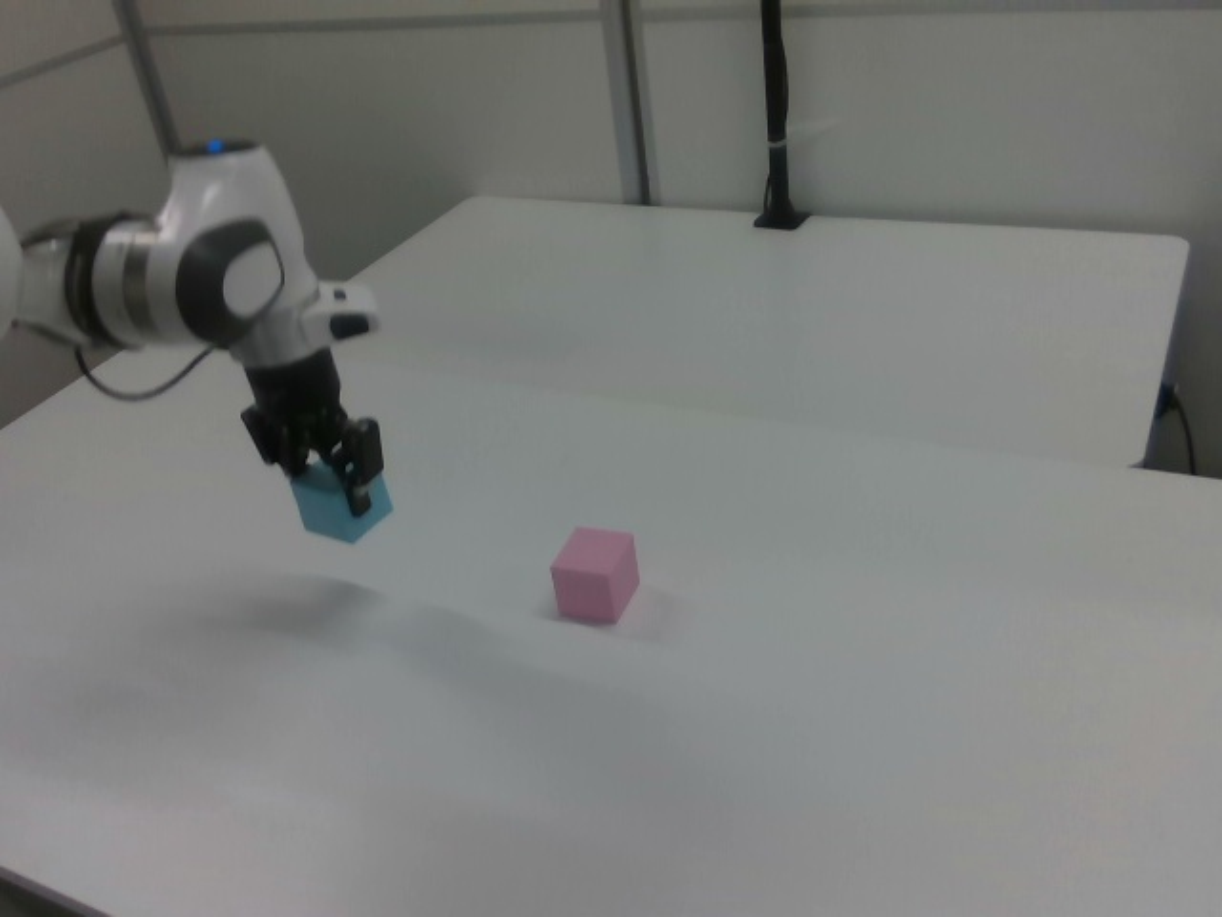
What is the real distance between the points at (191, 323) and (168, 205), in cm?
9.8
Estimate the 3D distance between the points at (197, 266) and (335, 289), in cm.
17.8
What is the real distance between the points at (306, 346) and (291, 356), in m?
0.015
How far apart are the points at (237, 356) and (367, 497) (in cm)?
18.3
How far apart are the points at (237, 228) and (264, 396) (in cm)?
17.5
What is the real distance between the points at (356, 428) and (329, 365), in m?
0.060
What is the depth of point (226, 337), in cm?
87.2
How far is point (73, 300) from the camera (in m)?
0.861
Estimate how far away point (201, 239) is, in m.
0.846
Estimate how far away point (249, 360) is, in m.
0.972
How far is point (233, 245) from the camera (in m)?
0.859
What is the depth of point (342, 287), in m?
1.013
